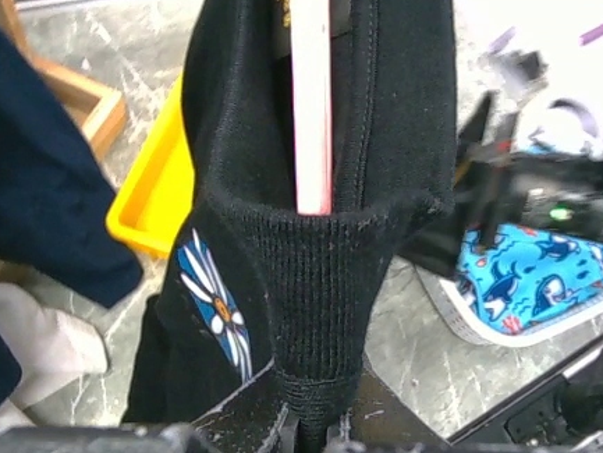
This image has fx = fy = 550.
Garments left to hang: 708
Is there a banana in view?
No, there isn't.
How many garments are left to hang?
708 garments
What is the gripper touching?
It is gripping the ribbed edge of a black garment.
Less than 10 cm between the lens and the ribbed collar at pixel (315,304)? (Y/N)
Y
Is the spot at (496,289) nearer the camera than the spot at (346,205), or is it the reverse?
The spot at (346,205) is closer to the camera.
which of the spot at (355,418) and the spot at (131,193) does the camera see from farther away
Farther: the spot at (131,193)
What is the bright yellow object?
It looks like a yellow plastic tray or bin.
